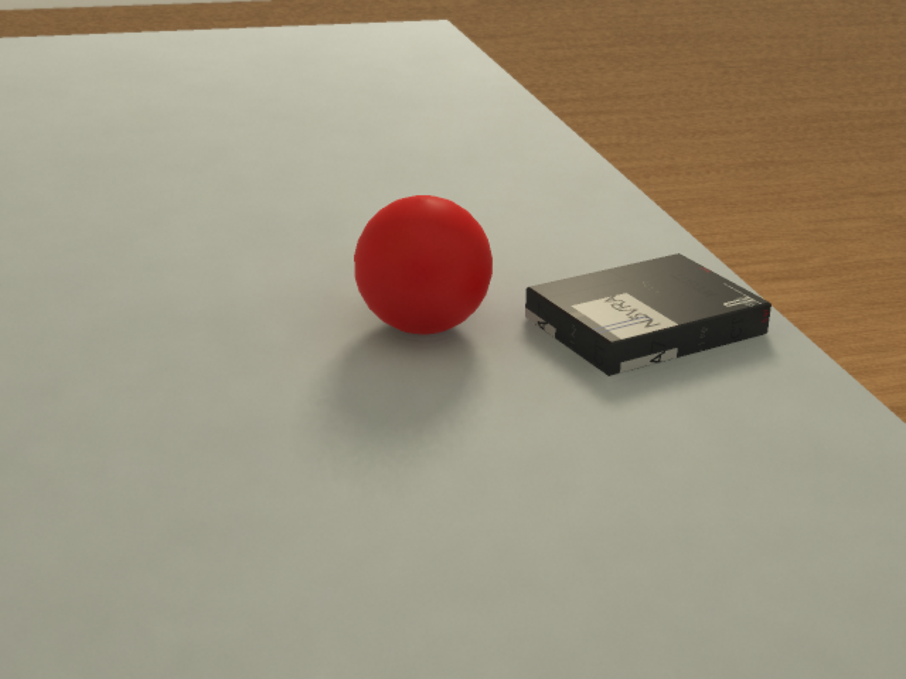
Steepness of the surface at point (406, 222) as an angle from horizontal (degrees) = 33
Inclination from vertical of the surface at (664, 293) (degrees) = 90
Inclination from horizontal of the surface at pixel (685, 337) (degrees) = 90
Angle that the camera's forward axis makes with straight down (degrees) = 64
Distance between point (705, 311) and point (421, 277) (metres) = 0.118
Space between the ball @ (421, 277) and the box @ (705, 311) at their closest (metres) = 0.018
